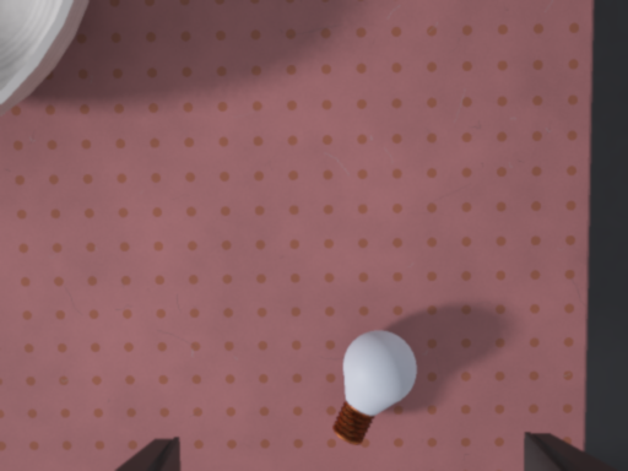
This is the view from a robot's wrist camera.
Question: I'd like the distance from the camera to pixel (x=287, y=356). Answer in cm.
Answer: about 20.4 centimetres

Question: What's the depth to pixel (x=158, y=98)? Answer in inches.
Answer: about 7.8 inches

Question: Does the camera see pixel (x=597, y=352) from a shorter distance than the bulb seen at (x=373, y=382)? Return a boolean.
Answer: false

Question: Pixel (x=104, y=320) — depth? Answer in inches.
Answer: about 8.1 inches

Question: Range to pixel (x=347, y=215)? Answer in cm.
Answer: about 20.0 centimetres

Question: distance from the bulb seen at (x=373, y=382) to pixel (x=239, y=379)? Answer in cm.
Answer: about 6.3 centimetres

